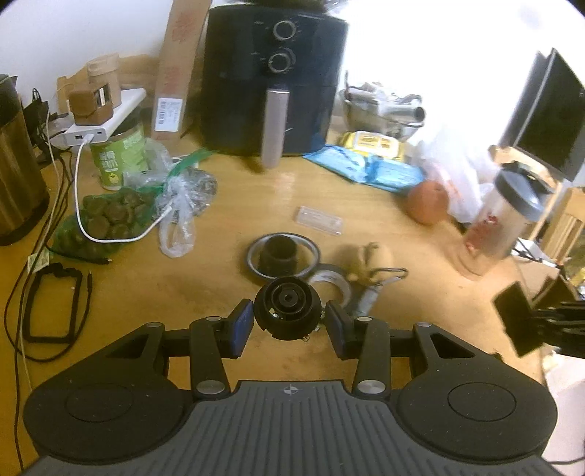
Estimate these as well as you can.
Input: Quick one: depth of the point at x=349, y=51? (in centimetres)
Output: Depth: 64.4 cm.
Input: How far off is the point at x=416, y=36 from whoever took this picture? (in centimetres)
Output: That's 60.5 cm.
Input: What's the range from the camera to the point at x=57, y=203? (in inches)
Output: It's 13.6 in away.
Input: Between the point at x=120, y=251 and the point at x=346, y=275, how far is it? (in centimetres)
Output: Approximately 29.7 cm.
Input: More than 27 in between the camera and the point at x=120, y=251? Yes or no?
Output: No
